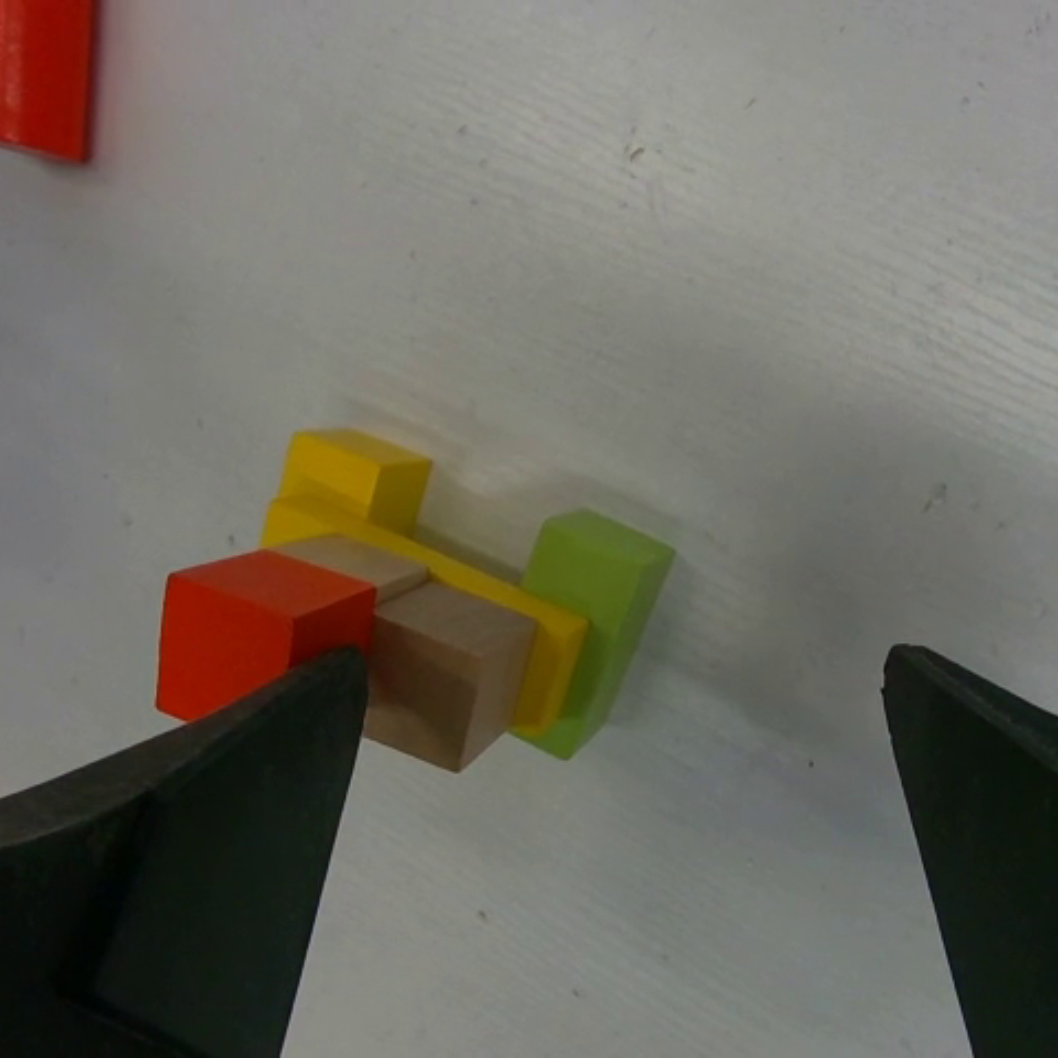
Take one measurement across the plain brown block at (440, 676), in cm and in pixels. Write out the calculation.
Actual size ≈ 3.3 cm
Edges: (419, 758), (463, 594)
Apparent size = √((463 − 419)² + (758 − 594)²) = 170 px
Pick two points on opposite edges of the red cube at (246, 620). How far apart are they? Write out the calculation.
Actual size ≈ 3.3 cm
Edges: (160, 656), (351, 578)
Apparent size = √((351 − 160)² + (656 − 578)²) = 206 px
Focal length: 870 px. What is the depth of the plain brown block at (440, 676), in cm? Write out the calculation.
Distance = focal length × actual size ÷ apparent size = 870 × 3.3 ÷ 170 = 16.9 cm
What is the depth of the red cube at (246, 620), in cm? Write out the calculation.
Distance = focal length × actual size ÷ apparent size = 870 × 3.3 ÷ 206 = 13.9 cm
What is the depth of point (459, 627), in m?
0.16
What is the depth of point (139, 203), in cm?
22.6
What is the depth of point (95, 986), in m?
0.07
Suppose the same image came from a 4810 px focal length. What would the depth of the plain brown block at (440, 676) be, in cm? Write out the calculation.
Distance = focal length × actual size ÷ apparent size = 4810 × 3.3 ÷ 170 = 93.4 cm
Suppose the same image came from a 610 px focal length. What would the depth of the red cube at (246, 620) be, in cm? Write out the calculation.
Distance = focal length × actual size ÷ apparent size = 610 × 3.3 ÷ 206 = 9.8 cm
